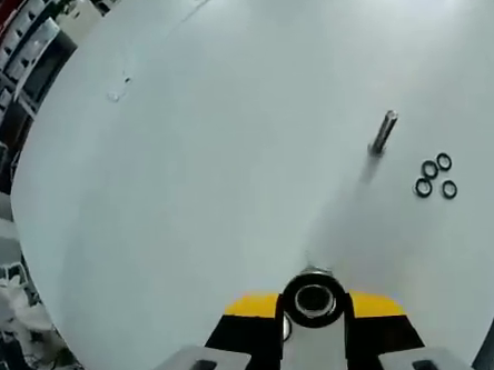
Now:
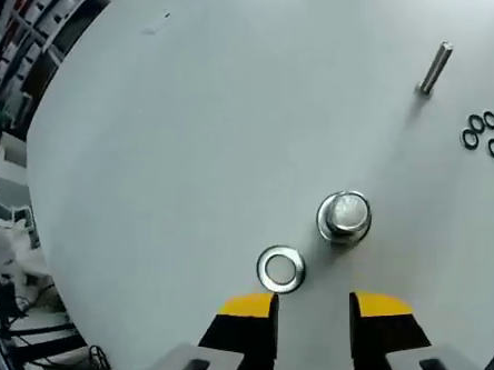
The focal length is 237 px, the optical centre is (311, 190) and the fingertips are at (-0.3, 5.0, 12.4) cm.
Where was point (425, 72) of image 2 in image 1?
[375, 136]
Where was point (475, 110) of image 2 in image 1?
[428, 156]
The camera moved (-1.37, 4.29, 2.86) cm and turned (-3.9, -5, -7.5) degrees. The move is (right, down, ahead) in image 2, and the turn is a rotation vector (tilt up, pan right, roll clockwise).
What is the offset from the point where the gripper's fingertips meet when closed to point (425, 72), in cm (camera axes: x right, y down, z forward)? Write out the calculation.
Match in image 1: (375, 136)
Lens distortion: too large to triangulate
Depth by eye ≈ 18.6 cm
Right of the camera ≈ 10.9 cm
Down from the camera ≈ -11.2 cm
From the fingertips = (right, down, depth) - fingertips = (10.9, -11.2, 18.6) - (-0.3, 5.0, 12.4) = (11.2, -16.2, 6.2) cm
Between the fingers? no
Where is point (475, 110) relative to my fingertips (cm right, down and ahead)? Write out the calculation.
Match in image 1: (428, 156)
Lens distortion: too large to triangulate
Depth by eye ≈ 17.5 cm
Right of the camera ≈ 15.6 cm
Down from the camera ≈ -7.6 cm
From the fingertips = (right, down, depth) - fingertips = (15.6, -7.6, 17.5) - (-0.3, 5.0, 12.4) = (15.9, -12.6, 5.1) cm
Between the fingers? no
